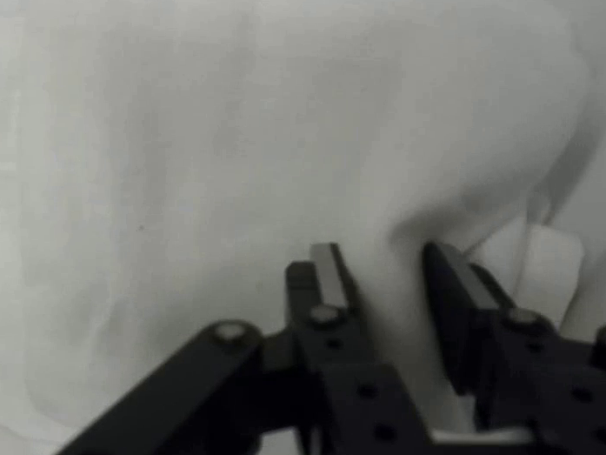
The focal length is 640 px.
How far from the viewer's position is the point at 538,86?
157 millimetres

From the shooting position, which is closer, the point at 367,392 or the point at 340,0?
the point at 367,392

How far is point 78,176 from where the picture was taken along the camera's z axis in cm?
17.9

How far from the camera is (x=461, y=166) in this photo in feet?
0.522

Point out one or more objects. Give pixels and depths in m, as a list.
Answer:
- white cloth [246, 130]: 0.170 m

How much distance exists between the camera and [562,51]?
160 mm

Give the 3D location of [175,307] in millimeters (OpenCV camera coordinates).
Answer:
(-38, 24, 186)

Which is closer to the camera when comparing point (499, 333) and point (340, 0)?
point (499, 333)

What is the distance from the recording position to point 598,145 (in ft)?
0.612

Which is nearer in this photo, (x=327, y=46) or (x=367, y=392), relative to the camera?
(x=367, y=392)

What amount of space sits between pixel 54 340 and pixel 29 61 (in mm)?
85

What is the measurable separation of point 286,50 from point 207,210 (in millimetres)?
49

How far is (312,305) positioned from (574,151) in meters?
0.097

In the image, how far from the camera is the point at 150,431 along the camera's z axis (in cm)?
9.4

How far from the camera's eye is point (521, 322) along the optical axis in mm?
130

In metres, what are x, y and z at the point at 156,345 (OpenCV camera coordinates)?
(-0.044, 0.035, 0.189)

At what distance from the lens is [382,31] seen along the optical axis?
15.5cm

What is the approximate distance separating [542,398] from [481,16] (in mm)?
93
